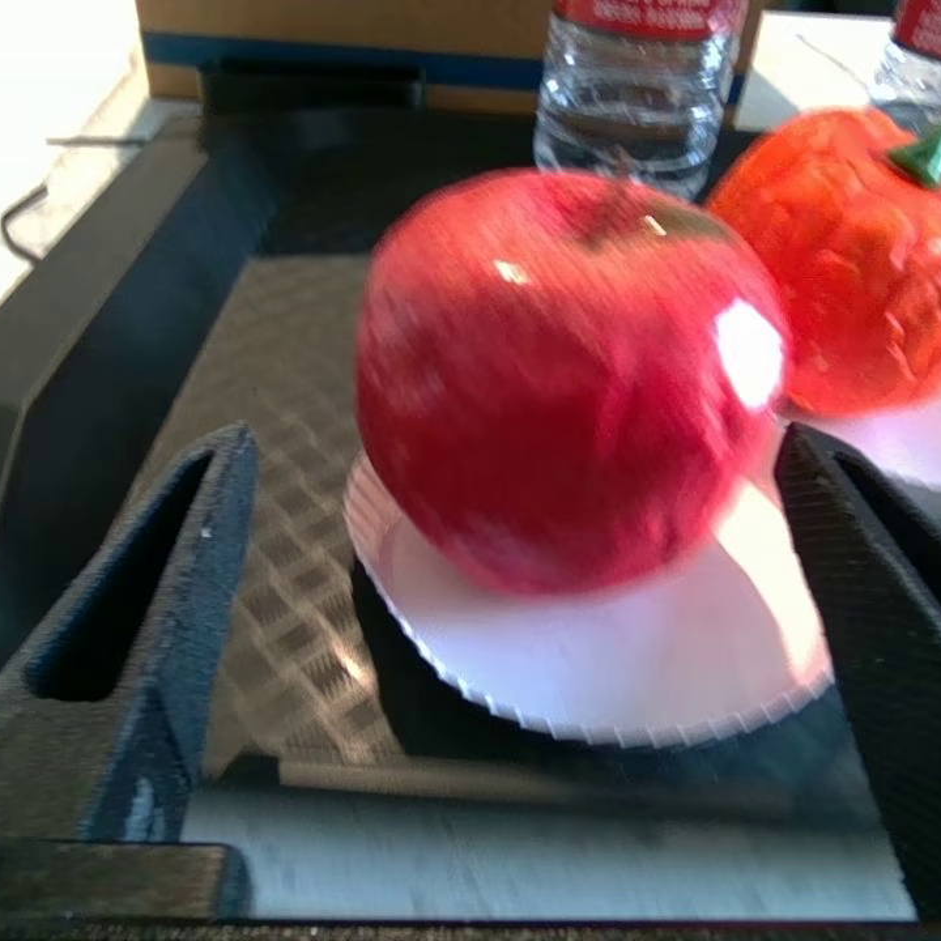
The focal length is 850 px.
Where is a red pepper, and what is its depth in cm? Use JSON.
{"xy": [865, 260], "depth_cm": 18.4}
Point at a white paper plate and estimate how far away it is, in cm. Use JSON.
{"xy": [603, 667], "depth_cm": 15.3}
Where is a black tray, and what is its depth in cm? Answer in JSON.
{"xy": [43, 391], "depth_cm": 17.7}
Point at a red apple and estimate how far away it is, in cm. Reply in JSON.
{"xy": [571, 379], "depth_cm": 12.5}
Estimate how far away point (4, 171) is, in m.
0.332
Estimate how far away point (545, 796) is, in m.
0.139
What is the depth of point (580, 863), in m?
0.132
